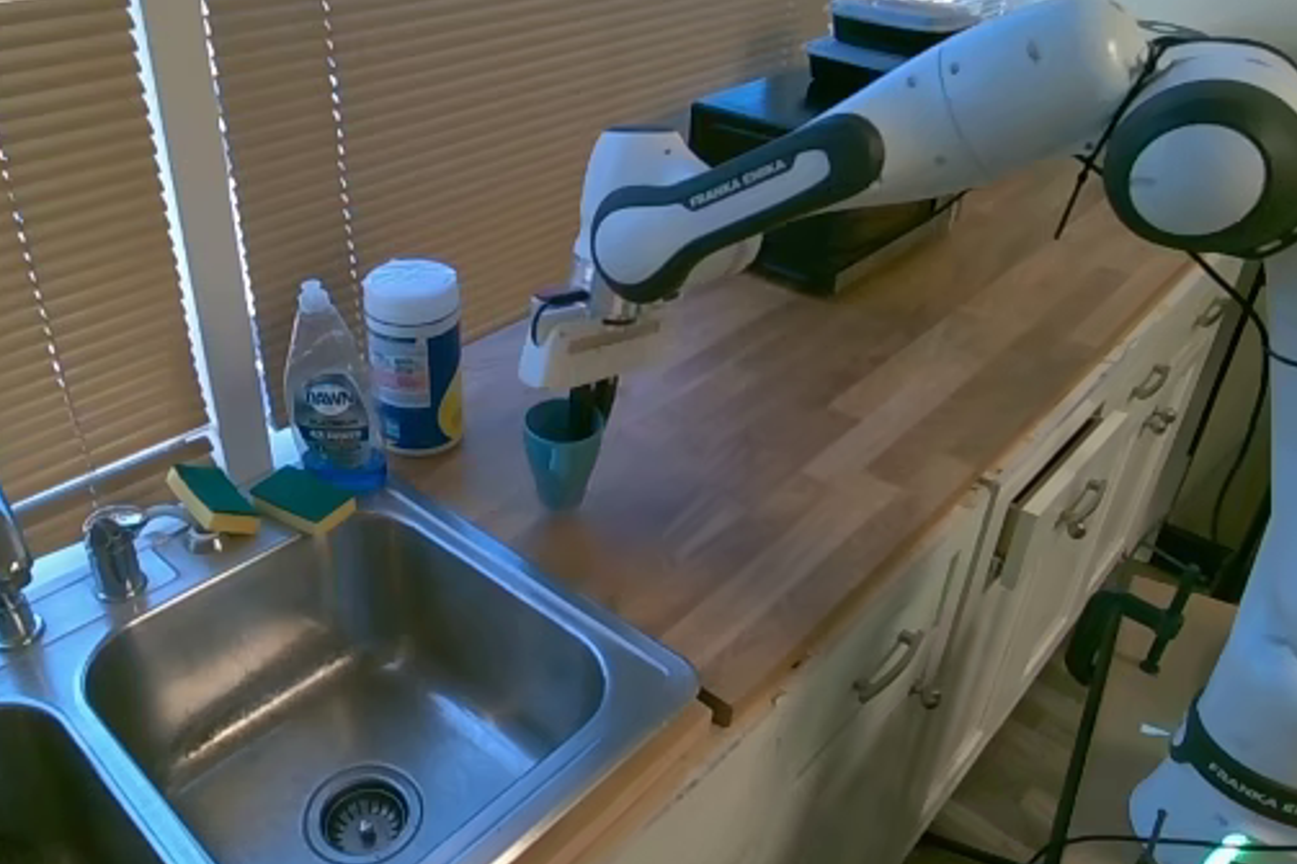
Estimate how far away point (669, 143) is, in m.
0.938
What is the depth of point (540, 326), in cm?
97.8
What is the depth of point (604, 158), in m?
0.952
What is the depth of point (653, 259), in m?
0.844
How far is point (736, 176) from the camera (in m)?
0.797
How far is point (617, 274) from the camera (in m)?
0.865
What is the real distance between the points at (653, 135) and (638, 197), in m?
0.115
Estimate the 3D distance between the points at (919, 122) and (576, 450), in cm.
49.1
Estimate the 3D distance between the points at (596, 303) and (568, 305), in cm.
2.7
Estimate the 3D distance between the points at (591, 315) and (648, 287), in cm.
14.9
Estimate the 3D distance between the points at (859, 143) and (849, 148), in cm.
0.8
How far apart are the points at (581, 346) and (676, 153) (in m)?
0.205
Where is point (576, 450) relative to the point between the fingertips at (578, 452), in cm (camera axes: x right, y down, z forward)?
-0.4, -0.3, -1.0
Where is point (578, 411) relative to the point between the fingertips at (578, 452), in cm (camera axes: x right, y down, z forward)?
-0.3, -4.5, -3.6
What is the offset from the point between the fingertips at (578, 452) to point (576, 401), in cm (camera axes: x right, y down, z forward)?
-0.6, -5.6, -3.9
